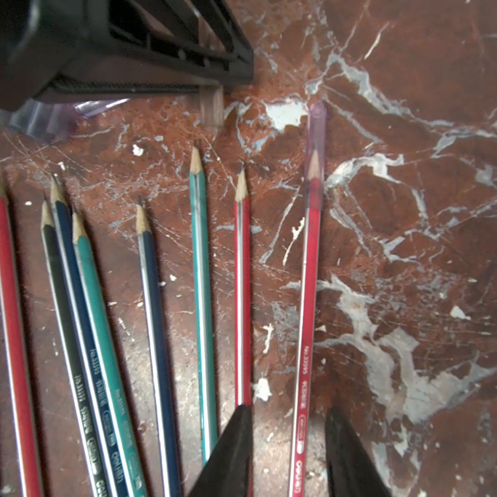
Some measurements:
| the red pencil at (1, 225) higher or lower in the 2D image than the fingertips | higher |
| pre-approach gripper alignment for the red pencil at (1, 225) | 147 mm left, 35 mm up |
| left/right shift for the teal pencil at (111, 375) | 84 mm left |
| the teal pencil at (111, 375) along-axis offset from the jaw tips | 33 mm |
